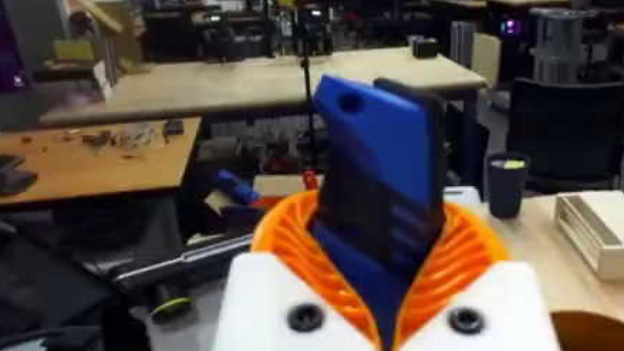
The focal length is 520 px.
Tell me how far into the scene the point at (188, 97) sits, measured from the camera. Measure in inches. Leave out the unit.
109.5
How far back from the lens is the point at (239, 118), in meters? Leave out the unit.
2.619
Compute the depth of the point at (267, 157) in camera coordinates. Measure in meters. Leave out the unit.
2.606
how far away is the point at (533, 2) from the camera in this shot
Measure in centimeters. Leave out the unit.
413.7
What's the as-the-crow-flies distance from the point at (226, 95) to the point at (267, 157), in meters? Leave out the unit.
0.419
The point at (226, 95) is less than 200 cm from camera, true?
No.
